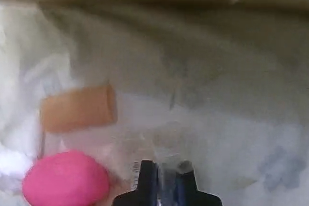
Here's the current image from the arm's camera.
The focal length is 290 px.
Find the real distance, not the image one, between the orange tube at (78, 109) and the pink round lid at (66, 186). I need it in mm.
46 millimetres
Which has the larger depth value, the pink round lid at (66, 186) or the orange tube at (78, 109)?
the orange tube
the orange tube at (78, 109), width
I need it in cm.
2.5 centimetres
